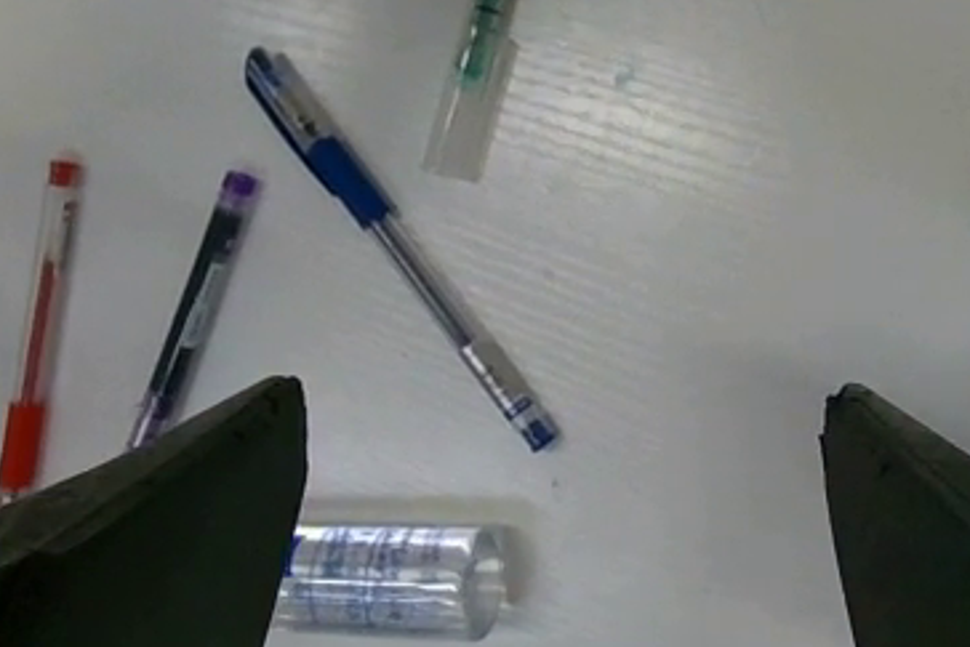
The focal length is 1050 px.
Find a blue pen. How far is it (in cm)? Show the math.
Location: (286, 94)
Edges: (251, 51), (543, 448)
Size in the image = √((543 - 251)² + (448 - 51)²) = 493 px
Physical size ≈ 15.0 cm
Depth = focal length · physical size / size in the image = 1050 · 15.0 / 493 = 31.9 cm
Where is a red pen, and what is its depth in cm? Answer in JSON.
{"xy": [25, 427], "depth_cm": 35.3}
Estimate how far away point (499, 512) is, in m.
0.316
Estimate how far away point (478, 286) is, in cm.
31.2
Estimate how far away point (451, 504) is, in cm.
32.0
